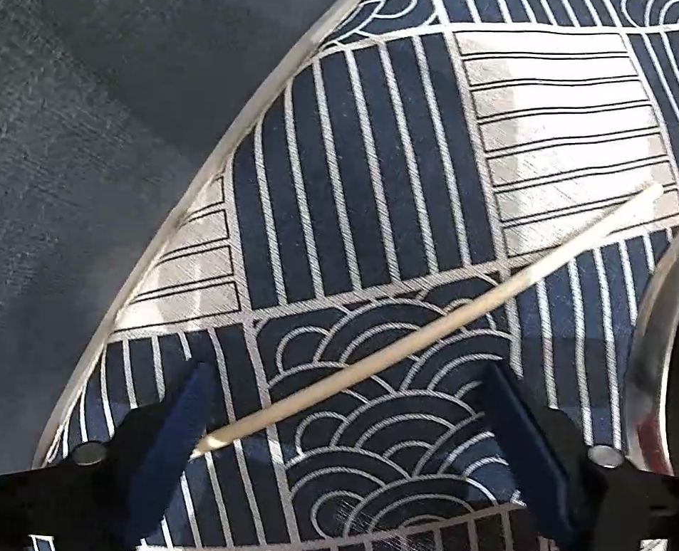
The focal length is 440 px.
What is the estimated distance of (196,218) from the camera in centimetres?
11.8

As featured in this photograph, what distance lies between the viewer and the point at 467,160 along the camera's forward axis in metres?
0.116

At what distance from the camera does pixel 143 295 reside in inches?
4.61

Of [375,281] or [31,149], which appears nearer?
[31,149]

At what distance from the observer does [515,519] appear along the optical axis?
0.110 meters

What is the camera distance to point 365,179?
117mm

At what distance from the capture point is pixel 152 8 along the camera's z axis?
62 mm

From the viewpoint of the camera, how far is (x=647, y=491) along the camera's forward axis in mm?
62

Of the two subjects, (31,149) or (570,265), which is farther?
(570,265)

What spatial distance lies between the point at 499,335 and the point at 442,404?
2.4cm

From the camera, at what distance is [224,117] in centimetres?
11.1

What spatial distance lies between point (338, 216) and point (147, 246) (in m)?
0.056

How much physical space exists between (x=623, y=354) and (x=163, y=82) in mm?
141

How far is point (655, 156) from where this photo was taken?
11.3 cm

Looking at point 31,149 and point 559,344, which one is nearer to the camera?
point 31,149

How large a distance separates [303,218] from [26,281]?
0.072 metres

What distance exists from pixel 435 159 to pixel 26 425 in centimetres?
14.6

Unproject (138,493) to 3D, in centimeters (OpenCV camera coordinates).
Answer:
(-3.8, 4.2, 7.0)

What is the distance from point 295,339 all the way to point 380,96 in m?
0.072

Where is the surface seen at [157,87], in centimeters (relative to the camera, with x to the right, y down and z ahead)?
(-3.8, -3.9, 7.9)

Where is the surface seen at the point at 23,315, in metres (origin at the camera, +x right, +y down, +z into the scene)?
(-0.072, 0.010, 0.081)
